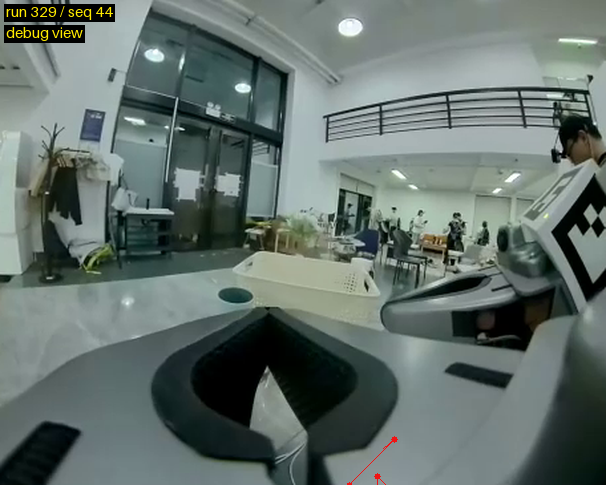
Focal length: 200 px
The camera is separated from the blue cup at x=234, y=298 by 0.44 metres.
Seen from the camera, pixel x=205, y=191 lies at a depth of 3.33 metres.
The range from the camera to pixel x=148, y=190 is 2.56 metres.
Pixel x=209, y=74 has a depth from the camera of 2.79 metres.
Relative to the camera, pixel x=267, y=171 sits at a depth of 4.35 metres.
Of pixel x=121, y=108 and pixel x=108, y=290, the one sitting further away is pixel x=121, y=108.
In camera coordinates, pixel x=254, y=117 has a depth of 3.73 metres.
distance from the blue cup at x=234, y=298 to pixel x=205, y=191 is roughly 3.48 metres
